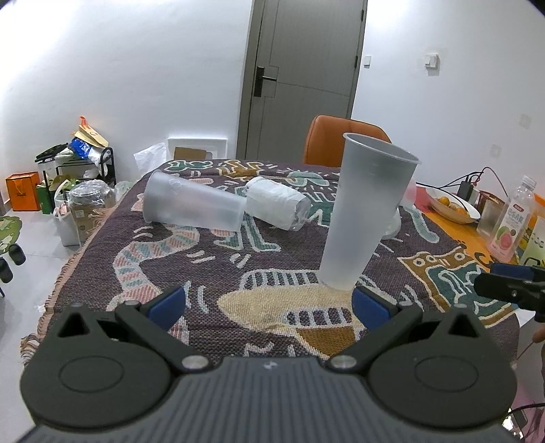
Query: If the tall frosted plastic cup slid steadily leftward across the picture while the plastic bottle near <278, 204> stayed put, would their side-to-side gap shrink at first?
Result: yes
Query: If the photo were rotated 180 degrees, which side of the plastic bottle near <278, 204> would the tall frosted plastic cup be on, left or right?
Result: left
Query: A helper must lay a rope straight from the camera to one object. Which requires the longest rope, the tall frosted plastic cup or the plastic bottle near <278, 204>?
Result: the plastic bottle
Query: Towing the tall frosted plastic cup and the plastic bottle near <278, 204> away from the lens together, is the tall frosted plastic cup the trailing one?
Result: yes
